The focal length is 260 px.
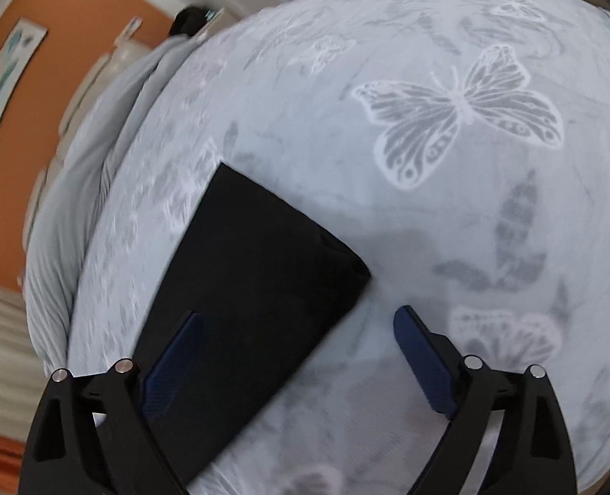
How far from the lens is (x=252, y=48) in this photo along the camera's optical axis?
1.063 feet

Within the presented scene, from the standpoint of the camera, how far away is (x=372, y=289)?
0.400 feet

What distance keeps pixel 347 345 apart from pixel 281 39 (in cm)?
36.7

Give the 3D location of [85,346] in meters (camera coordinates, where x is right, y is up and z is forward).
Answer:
(-0.592, -0.281, 0.483)

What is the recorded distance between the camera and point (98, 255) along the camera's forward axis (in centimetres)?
56.0

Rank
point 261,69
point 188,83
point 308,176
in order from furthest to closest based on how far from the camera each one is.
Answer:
point 188,83, point 261,69, point 308,176

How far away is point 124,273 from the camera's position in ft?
1.153

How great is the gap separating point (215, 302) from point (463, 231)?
15.8 cm

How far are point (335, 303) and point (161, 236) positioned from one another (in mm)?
248

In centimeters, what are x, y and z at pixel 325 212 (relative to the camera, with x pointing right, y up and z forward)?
(1.2, 2.0, 15.0)

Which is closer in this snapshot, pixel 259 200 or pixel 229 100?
pixel 259 200

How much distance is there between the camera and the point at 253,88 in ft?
0.845

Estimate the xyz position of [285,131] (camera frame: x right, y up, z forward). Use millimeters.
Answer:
(-15, 92, 193)

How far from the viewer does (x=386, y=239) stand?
0.408ft

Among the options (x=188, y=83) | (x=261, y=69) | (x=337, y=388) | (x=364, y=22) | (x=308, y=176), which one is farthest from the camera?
(x=188, y=83)

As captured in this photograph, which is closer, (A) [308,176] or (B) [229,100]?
(A) [308,176]

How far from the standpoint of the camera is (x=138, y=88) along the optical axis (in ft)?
2.442

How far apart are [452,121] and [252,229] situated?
14.4cm

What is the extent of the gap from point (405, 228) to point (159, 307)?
8.98 inches

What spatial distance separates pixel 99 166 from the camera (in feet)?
2.302

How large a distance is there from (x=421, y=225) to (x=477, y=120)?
72 millimetres

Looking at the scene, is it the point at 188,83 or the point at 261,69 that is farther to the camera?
the point at 188,83

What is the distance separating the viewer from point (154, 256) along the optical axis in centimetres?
27.9
